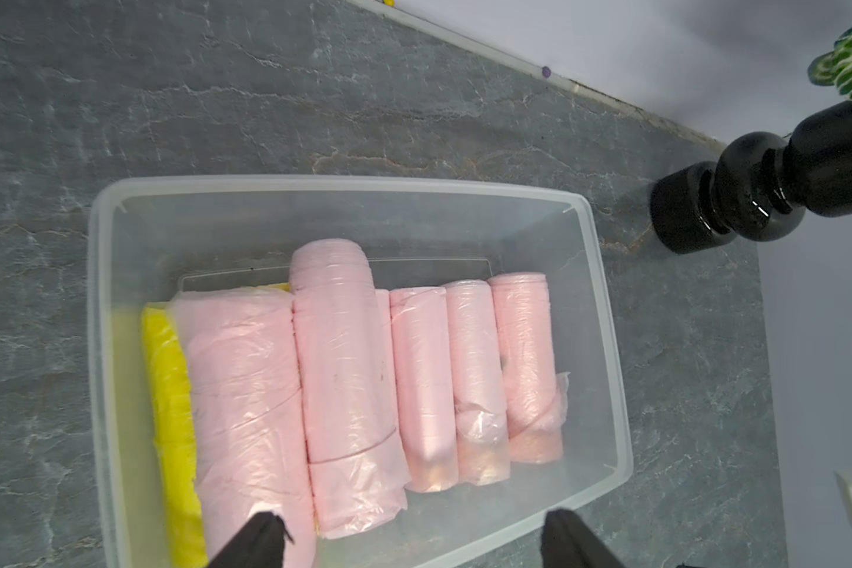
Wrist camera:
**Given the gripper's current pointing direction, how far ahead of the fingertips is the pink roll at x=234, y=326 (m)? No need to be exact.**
Approx. 0.10m.

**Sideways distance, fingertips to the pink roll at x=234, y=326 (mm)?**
Left: 80mm.

